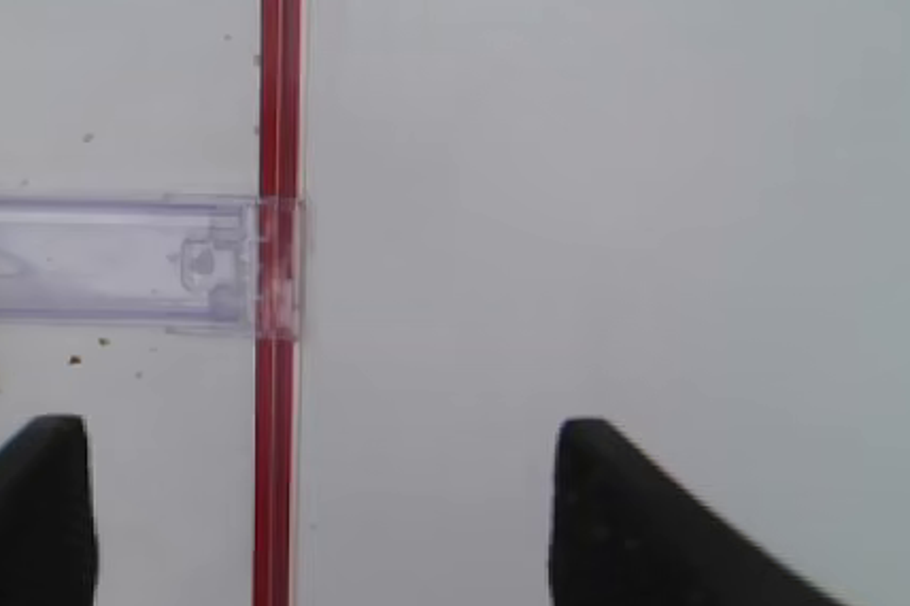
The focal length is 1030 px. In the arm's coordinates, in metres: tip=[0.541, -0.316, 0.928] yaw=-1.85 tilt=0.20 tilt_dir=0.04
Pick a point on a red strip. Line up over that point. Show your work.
Red strip: pixel (279, 160)
Where the gripper would land: (358, 226)
Error right in the image ~ -0.021 m
Error up in the image ~ 0.018 m
Image right, in the arm's axes = (cos(yaw), sin(yaw)) = (cos(-1.85), sin(-1.85)) = (-0.276, -0.961)
Image up, in the arm's axes = (-sin(yaw), cos(yaw)) = (0.961, -0.276)
Move = error right * image right + error up * image up = -0.021 * (-0.276, -0.961) + 0.018 * (0.961, -0.276) = (0.023, 0.015) m
Target = tip + move = (0.541, -0.316) + (0.023, 0.015) = (0.564, -0.301) m
Distance to move = sqrt(0.023**2 + 0.015**2) = 0.027 m
Lined up before the move (within 0.02 m)? 0.027 >= 0.02, so no
